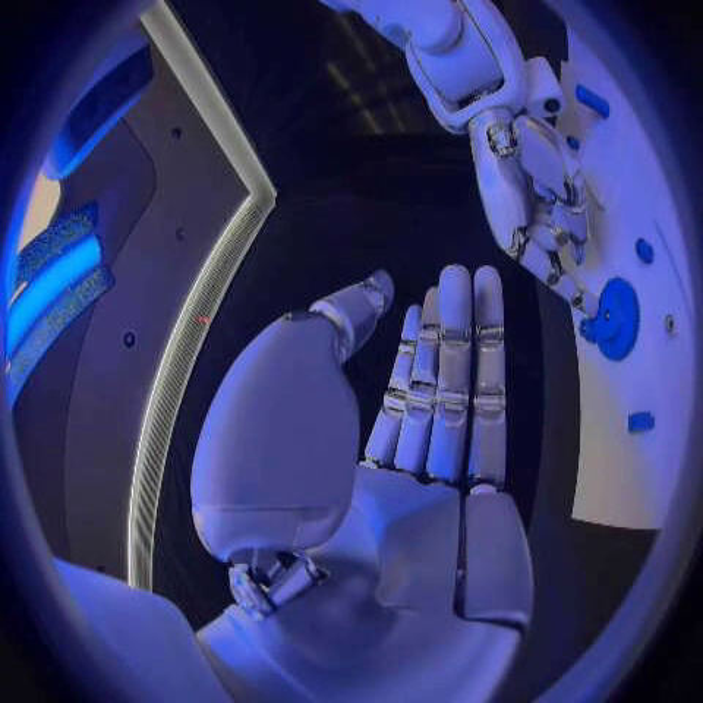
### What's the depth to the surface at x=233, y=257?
About 52.4 inches from the camera.

